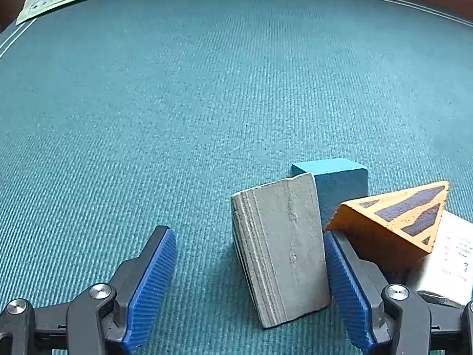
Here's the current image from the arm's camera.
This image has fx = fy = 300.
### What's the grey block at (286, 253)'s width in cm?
The grey block at (286, 253): about 3.0 centimetres.

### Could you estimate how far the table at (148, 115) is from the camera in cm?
The camera is 17.2 centimetres from the table at (148, 115).

